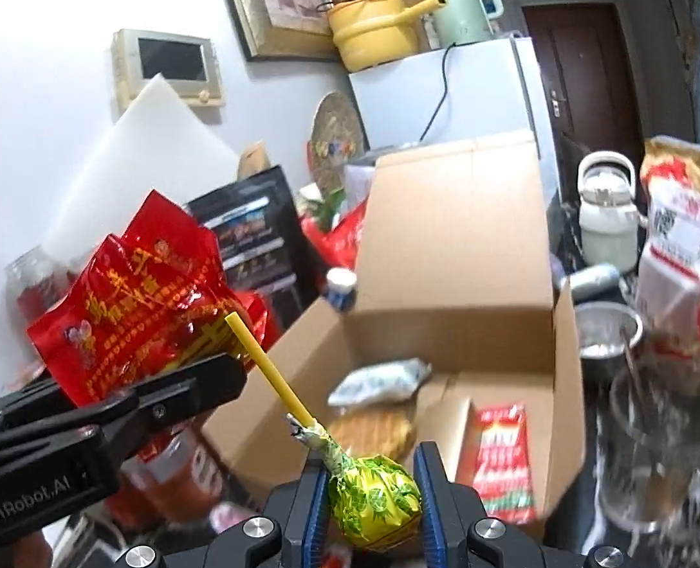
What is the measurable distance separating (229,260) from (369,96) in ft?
2.558

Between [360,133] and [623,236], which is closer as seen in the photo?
[623,236]

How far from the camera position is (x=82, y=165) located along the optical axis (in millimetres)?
446

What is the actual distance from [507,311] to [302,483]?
1.085ft

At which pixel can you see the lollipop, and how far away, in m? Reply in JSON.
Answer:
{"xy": [376, 502], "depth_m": 0.088}

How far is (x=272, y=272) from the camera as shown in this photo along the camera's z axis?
48.2 centimetres

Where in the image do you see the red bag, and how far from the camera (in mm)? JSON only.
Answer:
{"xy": [150, 312], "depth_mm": 134}

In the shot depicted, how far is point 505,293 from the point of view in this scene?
1.245 ft

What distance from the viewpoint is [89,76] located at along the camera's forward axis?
0.446 m

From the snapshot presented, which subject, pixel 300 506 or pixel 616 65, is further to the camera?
pixel 616 65

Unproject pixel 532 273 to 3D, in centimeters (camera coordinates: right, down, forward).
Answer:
(18.4, -1.5, 37.3)

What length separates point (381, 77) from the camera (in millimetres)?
992

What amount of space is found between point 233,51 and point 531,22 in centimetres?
338.7

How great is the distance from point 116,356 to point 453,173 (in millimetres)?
447

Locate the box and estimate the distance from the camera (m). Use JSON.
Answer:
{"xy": [460, 255], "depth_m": 0.423}

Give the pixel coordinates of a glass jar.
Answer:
(666,455)

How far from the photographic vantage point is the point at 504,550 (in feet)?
0.201

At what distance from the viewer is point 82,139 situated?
0.445 metres

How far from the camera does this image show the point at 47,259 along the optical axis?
36.7 centimetres

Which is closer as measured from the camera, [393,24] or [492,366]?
[492,366]

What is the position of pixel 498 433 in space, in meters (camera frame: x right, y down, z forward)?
(0.133, 0.132, 0.319)
